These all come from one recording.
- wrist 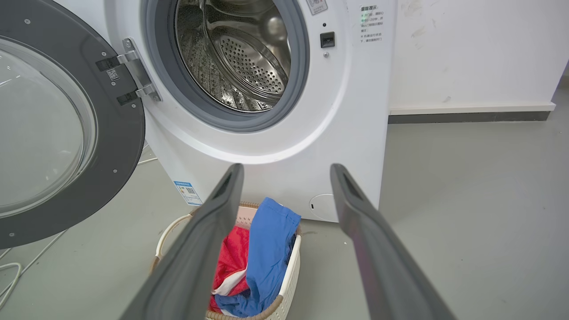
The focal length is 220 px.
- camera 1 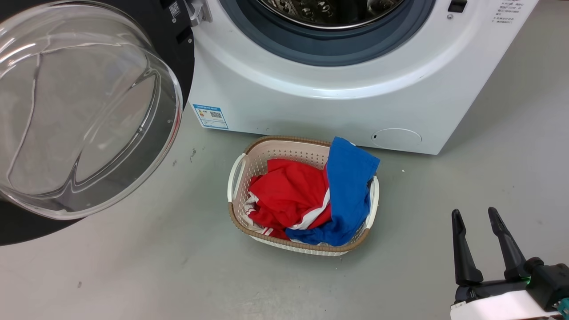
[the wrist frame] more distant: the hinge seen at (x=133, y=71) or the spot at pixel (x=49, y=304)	The spot at pixel (x=49, y=304).
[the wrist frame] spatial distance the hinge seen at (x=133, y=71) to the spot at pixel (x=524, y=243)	970mm.
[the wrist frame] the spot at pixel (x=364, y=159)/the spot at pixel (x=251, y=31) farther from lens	The spot at pixel (x=251, y=31).
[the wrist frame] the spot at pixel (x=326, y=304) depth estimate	476mm.
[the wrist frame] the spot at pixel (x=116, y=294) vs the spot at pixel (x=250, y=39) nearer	The spot at pixel (x=116, y=294).
